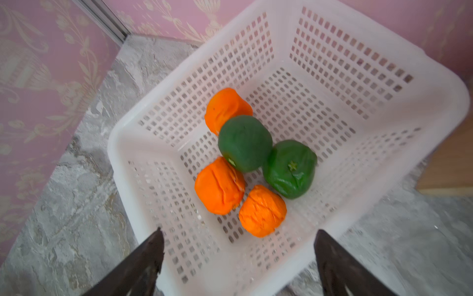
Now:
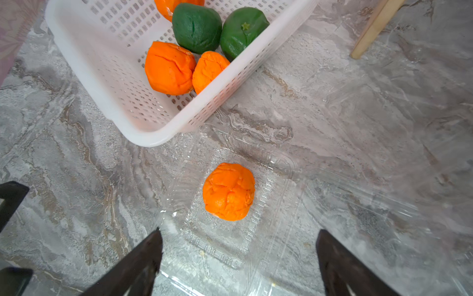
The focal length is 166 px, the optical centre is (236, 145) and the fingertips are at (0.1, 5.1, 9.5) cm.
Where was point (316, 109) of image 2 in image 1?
[374, 251]
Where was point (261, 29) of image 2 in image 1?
[311, 169]
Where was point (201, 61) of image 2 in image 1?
[251, 202]
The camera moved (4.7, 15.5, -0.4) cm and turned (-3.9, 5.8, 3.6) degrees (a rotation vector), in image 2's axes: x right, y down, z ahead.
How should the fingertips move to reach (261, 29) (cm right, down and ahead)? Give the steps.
In image 1: (311, 169)
Lens distortion: small, but non-square pixels can throw off triangulation
Depth ~ 22.0 cm
Right of the camera ~ 3.3 cm
Down from the camera ~ -14.3 cm
Offset = (right, down, depth) - fingertips = (3.3, -14.3, 22.0) - (0.1, 5.1, 9.5) = (3.2, -19.4, 12.5) cm
Between the fingers? no
